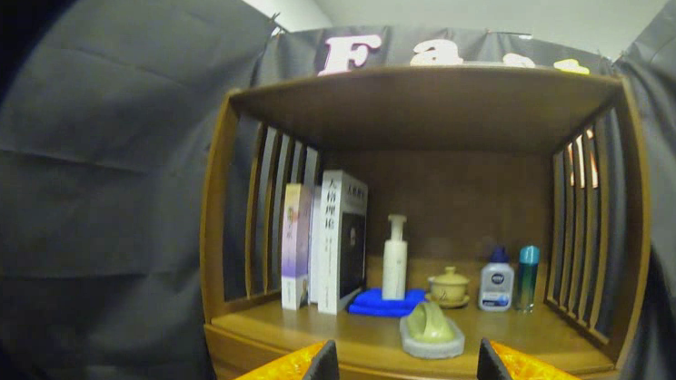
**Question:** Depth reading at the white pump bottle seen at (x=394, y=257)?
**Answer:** Roughly 528 millimeters

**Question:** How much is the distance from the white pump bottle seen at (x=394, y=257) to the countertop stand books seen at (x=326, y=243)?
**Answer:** Roughly 135 millimeters

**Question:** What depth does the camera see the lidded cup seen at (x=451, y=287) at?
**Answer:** Roughly 477 millimeters

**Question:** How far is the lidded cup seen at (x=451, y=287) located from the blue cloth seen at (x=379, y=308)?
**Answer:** Roughly 139 millimeters

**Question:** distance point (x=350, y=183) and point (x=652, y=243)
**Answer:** Roughly 1004 millimeters

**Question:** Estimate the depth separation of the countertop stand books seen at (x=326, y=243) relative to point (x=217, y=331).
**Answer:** Roughly 137 millimeters

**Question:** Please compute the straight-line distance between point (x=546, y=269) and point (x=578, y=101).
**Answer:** Roughly 408 millimeters

